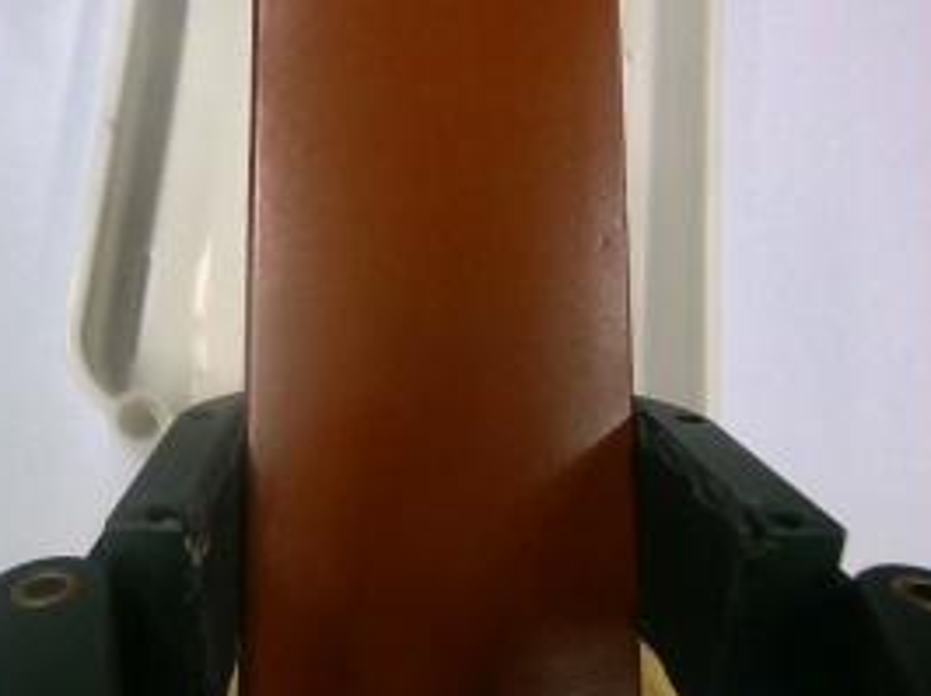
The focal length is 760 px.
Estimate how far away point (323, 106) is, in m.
0.084
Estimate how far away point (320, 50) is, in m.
0.084
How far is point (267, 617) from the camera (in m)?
0.079
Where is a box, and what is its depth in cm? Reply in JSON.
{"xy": [435, 403], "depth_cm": 8.1}
